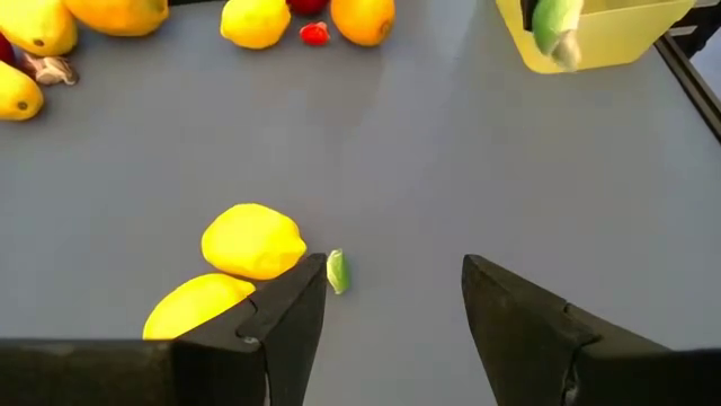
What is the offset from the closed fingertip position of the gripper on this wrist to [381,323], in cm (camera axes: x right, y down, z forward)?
(0.2, 6.0, 14.0)

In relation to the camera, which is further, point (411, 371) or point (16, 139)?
point (16, 139)

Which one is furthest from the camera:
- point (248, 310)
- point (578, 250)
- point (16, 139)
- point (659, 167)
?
point (16, 139)

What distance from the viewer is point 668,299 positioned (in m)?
0.249

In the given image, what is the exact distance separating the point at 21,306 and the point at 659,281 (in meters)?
0.460

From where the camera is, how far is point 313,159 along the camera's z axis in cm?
31.3

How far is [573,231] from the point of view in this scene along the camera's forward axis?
275mm

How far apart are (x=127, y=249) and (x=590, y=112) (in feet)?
1.342

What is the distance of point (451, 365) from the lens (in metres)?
0.236

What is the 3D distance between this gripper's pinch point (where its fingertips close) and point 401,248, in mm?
165

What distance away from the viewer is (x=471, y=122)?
0.325 meters

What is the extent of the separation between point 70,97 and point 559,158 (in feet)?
1.523

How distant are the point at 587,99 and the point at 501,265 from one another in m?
0.189

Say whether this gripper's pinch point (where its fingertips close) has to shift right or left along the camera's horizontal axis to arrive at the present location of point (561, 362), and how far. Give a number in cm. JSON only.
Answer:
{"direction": "right", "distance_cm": 2.3}

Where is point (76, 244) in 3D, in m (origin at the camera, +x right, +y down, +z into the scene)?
(-0.228, 0.029, 0.286)

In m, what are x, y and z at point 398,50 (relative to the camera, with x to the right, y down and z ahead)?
(0.035, -0.160, 0.371)

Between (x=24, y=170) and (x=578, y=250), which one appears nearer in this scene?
(x=578, y=250)

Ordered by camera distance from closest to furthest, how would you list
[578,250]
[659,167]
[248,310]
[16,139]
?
[248,310]
[578,250]
[659,167]
[16,139]

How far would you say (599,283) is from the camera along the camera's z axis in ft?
0.840

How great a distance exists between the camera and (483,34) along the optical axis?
1.238 ft

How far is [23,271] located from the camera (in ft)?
0.909

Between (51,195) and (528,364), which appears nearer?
(528,364)

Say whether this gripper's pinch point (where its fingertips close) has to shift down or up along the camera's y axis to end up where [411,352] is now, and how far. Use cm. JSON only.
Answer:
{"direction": "down", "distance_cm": 7.7}

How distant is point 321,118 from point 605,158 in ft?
0.808

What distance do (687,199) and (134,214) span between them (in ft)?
1.451

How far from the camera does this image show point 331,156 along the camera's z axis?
314 millimetres

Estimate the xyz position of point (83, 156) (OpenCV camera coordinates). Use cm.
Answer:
(-25.2, -4.6, 32.5)
